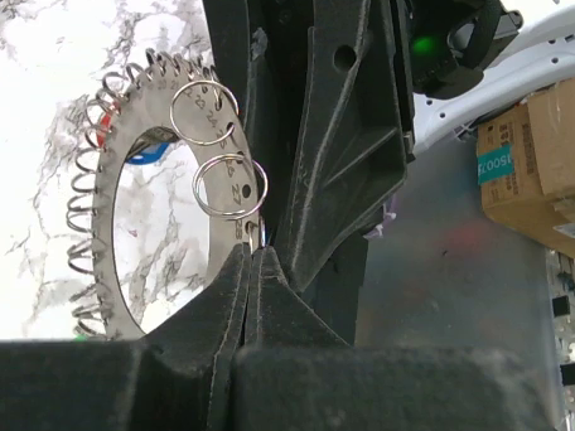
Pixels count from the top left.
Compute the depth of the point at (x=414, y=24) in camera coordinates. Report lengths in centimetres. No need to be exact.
28 centimetres.
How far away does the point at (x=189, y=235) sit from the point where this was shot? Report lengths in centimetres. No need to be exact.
Estimated at 50 centimetres.
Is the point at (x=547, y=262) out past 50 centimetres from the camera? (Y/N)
Y.
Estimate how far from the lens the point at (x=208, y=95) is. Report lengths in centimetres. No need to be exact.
17 centimetres.
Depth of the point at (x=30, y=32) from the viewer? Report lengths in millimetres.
The point at (x=30, y=32) sits about 483 millimetres away.
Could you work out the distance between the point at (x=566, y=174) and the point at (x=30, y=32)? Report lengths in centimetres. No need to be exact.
It's about 69 centimetres.
